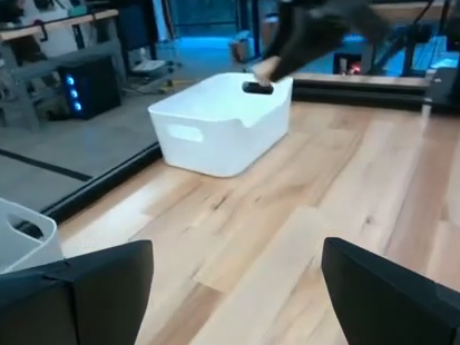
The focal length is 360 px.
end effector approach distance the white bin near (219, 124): 329 mm.
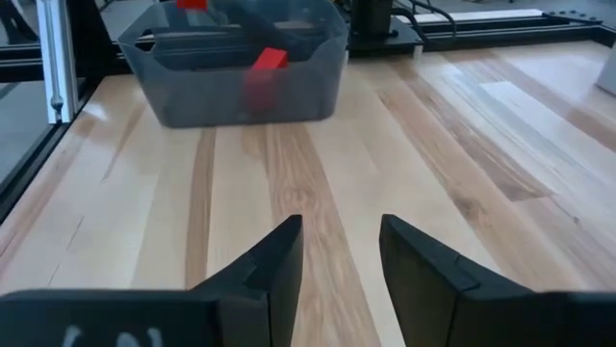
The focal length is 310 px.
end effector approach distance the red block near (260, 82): 192 mm.
